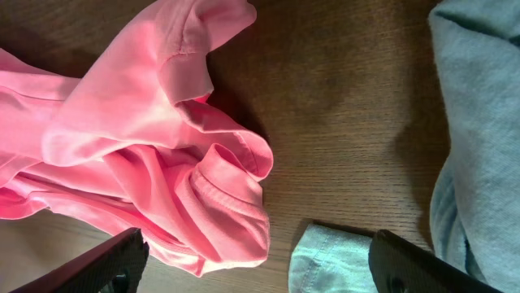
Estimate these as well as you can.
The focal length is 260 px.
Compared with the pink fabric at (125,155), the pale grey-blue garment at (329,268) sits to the right in the photo.
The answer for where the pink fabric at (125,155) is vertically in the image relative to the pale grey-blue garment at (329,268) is up.
